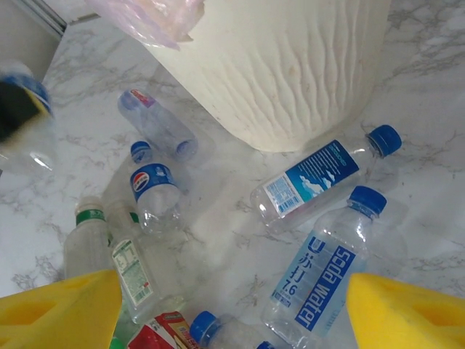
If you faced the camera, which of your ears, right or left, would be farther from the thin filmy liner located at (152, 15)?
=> left
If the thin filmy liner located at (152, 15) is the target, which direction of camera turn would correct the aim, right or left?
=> left
